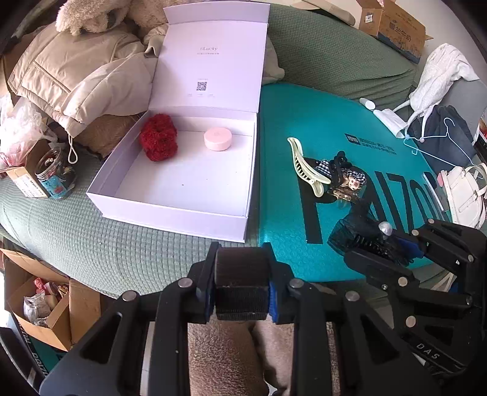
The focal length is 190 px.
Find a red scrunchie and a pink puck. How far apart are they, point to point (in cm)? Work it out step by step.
Red scrunchie: at (158, 142), depth ≈ 27.7 cm
Pink puck: at (217, 138), depth ≈ 32.4 cm
Offset across the image ≈ 9.4 cm
Depth offset = 32.4 − 27.7 = 4.7 cm
Straight-line distance = √(offset across the image² + depth offset²) = √(9.4² + 4.7²) = 10.5 cm
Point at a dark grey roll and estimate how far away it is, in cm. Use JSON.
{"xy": [242, 266], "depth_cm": 9.0}
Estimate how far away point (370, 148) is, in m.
0.40
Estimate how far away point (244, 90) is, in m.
0.31
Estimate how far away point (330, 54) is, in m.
0.51
